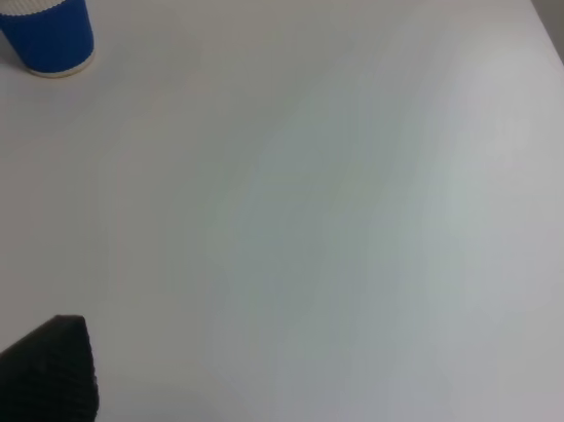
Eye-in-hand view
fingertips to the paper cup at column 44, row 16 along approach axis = 0.382 meters
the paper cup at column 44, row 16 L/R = left
